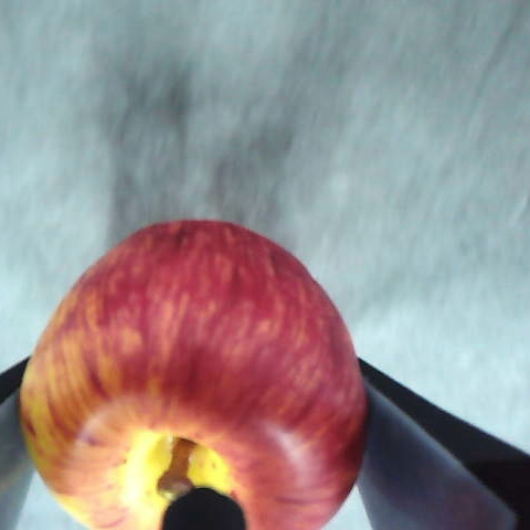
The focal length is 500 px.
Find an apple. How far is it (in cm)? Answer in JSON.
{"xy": [194, 353], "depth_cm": 7.9}
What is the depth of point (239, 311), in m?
0.082
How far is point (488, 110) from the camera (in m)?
0.124
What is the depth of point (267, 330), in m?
0.082
